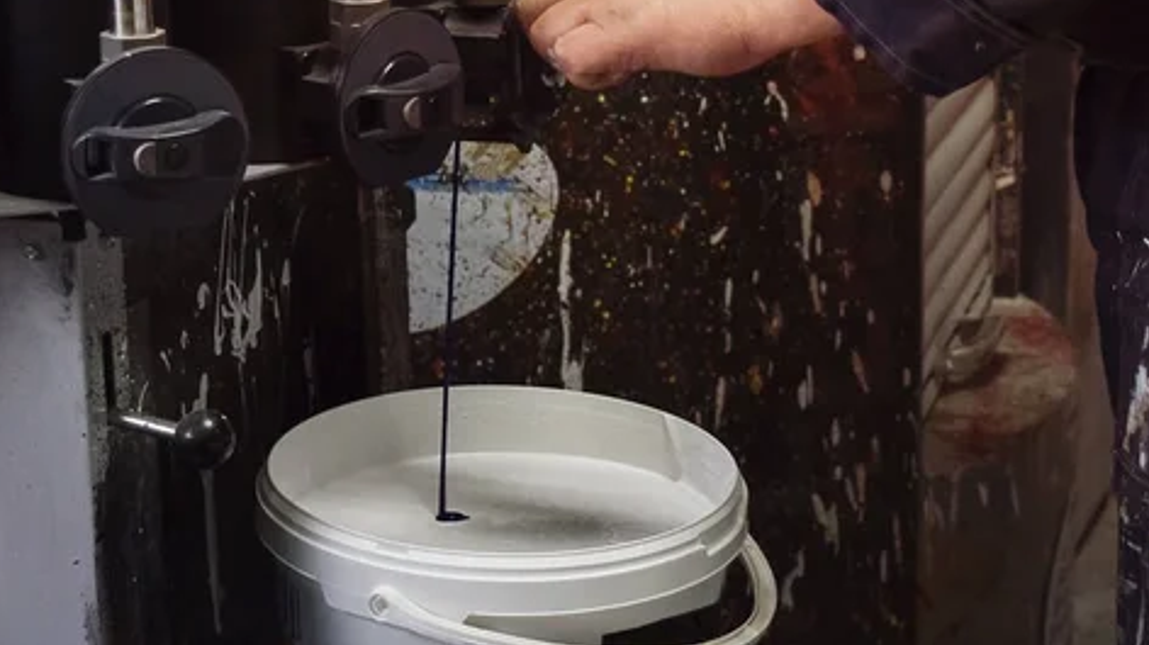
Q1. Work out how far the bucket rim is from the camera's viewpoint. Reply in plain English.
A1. The distance from the camera to the bucket rim is 1.46 meters.

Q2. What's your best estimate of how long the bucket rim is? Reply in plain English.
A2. At full length, the bucket rim measures close to 0.27 meters.

